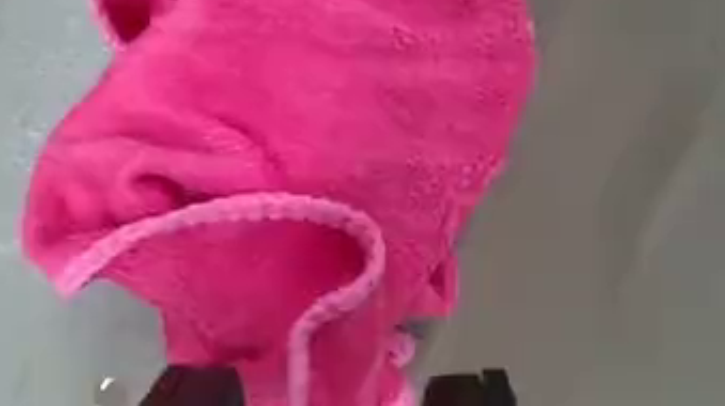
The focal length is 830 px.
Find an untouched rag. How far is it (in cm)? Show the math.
Position in the image: (272, 167)
Edges: (47, 142), (454, 285)
Span in the image = sqrt((454 - 47)^2 + (285 - 142)^2) = 431 px
Actual span ≈ 9.5 cm
Distance = focal length * actual span / span in the image = 830 * 9.5 / 431 = 18.3 cm
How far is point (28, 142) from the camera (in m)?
0.201
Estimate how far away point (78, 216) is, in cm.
17.3
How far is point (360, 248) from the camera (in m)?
0.174
